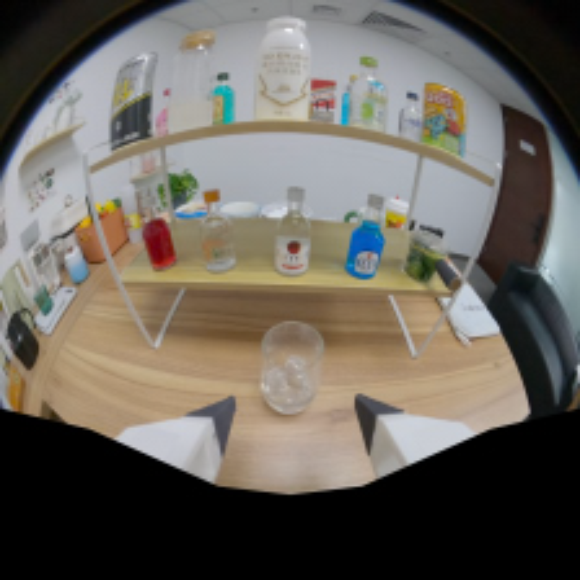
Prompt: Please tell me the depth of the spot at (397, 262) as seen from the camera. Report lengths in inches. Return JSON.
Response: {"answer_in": 11.8}

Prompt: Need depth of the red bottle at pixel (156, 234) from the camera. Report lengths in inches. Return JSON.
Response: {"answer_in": 9.3}

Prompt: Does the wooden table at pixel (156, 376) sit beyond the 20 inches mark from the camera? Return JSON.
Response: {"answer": false}

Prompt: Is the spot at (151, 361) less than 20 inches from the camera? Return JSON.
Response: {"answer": true}

